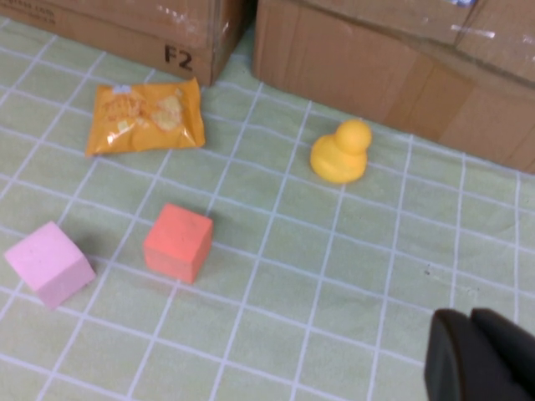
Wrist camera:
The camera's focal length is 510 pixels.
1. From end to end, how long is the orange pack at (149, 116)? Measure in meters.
approx. 0.084m
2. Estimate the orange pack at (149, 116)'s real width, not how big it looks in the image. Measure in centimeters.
approx. 5.5cm
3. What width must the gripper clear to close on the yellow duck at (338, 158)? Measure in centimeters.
approx. 4.4cm
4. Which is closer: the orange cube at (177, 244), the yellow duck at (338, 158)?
the orange cube
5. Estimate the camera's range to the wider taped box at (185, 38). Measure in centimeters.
approx. 41.7cm
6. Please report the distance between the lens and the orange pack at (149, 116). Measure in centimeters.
approx. 39.7cm
